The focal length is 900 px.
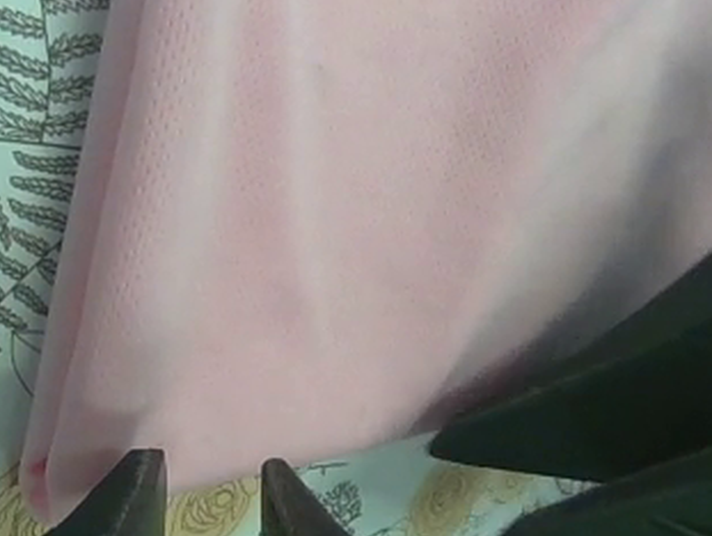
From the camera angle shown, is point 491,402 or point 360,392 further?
point 491,402

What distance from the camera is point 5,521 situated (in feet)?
0.500

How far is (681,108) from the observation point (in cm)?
25.3

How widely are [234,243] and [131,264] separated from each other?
0.025 meters

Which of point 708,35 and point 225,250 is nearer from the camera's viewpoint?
point 225,250

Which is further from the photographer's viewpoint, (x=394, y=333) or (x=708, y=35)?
(x=708, y=35)

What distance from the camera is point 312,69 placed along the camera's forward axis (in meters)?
0.159

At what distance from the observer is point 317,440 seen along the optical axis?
197mm

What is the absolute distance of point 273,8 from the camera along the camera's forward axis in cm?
14.4

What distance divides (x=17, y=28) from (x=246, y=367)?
0.251ft

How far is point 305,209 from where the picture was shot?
0.553 feet

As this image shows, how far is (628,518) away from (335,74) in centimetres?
11.1

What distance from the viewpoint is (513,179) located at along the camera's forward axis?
8.13 inches

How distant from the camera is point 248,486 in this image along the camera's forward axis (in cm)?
20.2

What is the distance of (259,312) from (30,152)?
56 millimetres

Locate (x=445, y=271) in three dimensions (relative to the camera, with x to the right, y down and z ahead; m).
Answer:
(0.019, 0.001, 0.204)

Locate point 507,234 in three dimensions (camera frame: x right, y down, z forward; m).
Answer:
(0.033, -0.007, 0.213)

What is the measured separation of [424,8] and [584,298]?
110 millimetres

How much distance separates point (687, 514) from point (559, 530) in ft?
0.095

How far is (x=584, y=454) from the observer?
0.238m

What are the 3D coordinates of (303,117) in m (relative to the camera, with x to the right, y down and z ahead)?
(-0.010, -0.026, 0.161)

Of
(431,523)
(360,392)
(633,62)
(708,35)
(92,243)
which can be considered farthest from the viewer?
(431,523)

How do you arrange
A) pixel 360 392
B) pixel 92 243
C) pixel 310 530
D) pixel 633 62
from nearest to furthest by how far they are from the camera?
pixel 310 530, pixel 92 243, pixel 360 392, pixel 633 62
